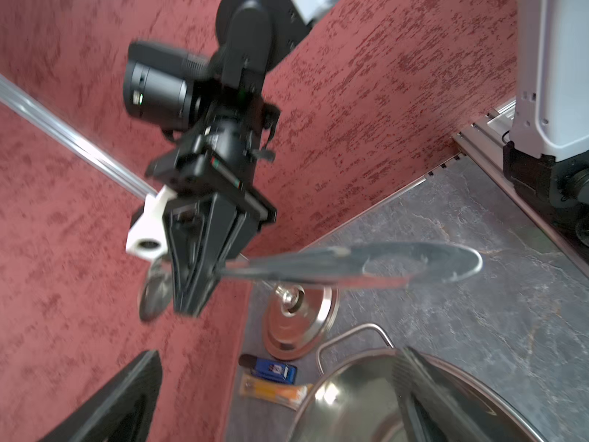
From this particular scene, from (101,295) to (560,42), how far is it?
2.600 ft

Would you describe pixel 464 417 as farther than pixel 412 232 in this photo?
No

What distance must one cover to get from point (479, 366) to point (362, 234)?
34.2 centimetres

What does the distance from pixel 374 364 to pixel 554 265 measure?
0.943 feet

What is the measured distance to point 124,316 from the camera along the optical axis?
1.822 ft

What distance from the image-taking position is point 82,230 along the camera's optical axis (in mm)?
566

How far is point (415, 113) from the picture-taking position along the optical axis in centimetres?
59.5

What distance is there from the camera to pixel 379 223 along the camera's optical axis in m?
0.631

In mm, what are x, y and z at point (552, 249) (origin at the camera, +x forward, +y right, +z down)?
(377, 360, 37)

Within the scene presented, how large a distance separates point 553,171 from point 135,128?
31.29 inches

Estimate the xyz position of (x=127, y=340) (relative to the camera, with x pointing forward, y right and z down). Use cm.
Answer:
(53.8, -38.2, 25.3)

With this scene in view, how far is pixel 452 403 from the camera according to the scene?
0.070m

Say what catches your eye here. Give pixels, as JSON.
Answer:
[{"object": "spoon", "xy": [346, 264]}]

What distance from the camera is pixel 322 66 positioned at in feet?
1.765

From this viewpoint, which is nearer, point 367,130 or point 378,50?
point 378,50

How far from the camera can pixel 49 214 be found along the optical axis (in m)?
0.529

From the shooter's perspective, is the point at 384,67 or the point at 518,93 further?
the point at 384,67

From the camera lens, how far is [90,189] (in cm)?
62.4
